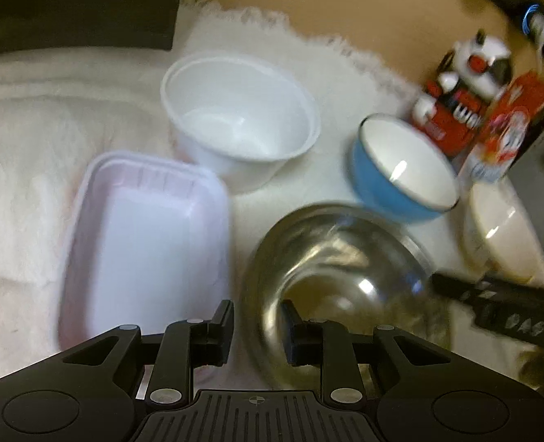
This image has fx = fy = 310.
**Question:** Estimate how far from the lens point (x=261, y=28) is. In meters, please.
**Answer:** 0.345

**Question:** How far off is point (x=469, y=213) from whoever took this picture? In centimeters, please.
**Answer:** 32.2

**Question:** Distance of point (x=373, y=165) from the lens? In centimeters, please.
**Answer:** 28.4

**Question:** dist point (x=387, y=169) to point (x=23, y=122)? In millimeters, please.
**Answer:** 421

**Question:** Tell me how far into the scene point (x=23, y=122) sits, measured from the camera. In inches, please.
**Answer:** 8.2

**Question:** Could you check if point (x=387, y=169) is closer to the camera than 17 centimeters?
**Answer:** no

